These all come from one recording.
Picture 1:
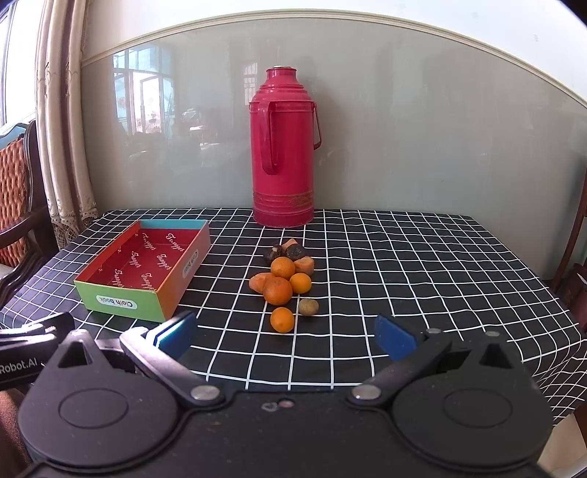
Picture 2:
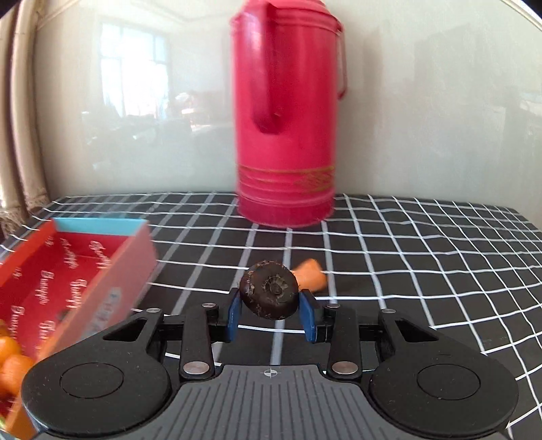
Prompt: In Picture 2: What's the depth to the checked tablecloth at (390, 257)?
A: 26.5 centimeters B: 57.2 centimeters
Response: A: 26.5 centimeters

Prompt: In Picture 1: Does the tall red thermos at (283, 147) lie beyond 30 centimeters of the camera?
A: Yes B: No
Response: A: Yes

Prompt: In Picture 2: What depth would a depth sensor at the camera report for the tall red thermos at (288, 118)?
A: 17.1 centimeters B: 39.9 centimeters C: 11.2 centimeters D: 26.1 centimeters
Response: D: 26.1 centimeters

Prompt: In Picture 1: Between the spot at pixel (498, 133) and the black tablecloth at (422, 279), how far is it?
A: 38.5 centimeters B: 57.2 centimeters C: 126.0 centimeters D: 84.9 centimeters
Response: B: 57.2 centimeters

